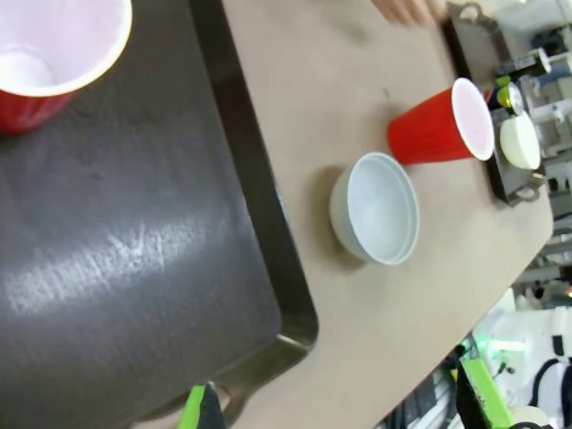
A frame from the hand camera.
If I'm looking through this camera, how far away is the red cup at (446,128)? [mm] Maybe 453 mm.
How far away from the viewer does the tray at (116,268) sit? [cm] I'd estimate 29.6 cm.
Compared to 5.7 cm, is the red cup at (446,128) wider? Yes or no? Yes
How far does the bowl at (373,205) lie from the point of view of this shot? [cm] About 47.2 cm.
